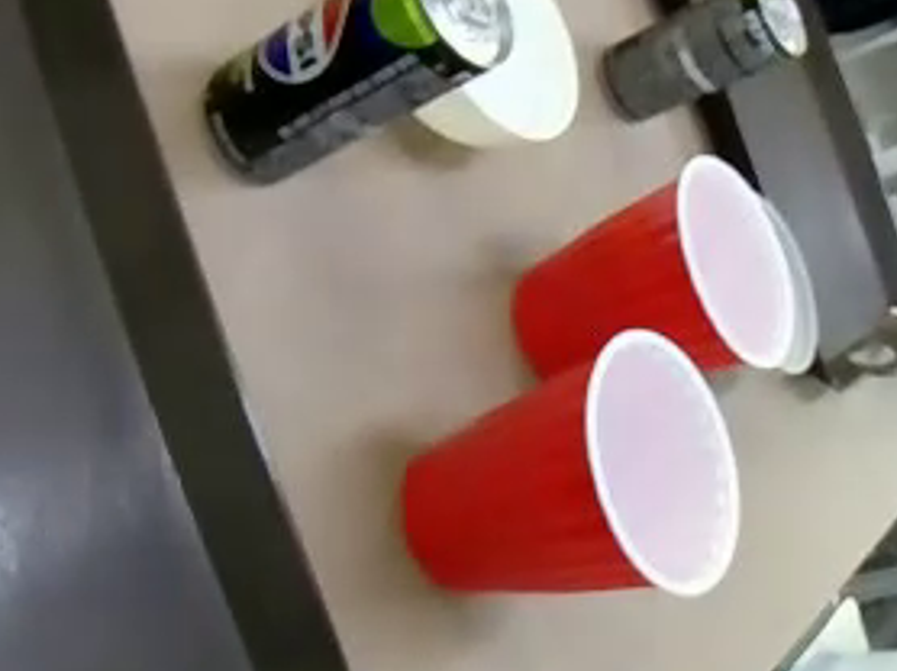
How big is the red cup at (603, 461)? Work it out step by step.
Physical span ≈ 12.7 cm
Edge pixels: (418, 457), (734, 464)
Span in pixels = √((734 - 418)² + (464 - 457)²) = 316 px
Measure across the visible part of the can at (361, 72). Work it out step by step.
Physical span ≈ 5.0 cm
Edge pixels: (322, 2), (388, 120)
Span in pixels = √((388 - 322)² + (120 - 2)²) = 135 px
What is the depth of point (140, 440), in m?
0.389
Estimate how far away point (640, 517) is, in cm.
43.5
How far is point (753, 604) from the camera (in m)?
0.708
